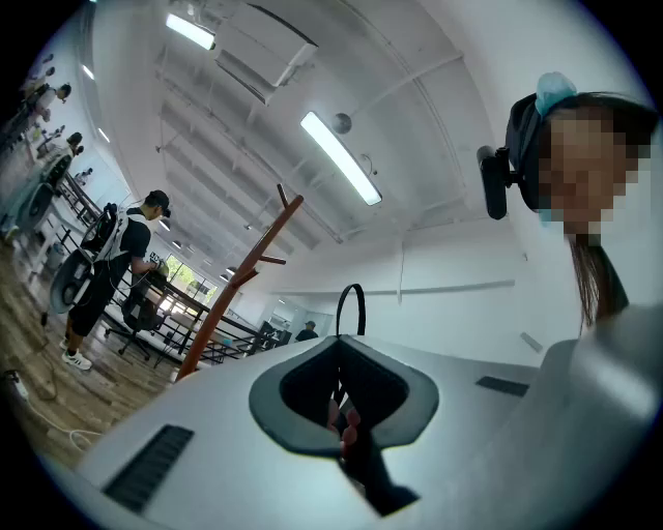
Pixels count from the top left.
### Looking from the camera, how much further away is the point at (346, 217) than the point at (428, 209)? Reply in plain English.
Around 2.7 feet, I think.

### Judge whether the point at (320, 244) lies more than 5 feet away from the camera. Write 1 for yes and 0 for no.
1

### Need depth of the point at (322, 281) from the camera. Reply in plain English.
Roughly 9.7 feet.

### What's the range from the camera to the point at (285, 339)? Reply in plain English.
Depth: 8.0 feet.

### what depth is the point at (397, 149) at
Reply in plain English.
It's 5.0 feet away.

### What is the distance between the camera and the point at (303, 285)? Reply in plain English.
10.7 feet, roughly.

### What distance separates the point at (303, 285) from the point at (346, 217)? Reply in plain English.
Around 5.4 feet.

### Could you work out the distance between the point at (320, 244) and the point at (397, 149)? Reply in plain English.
Best guess: 8.8 feet.

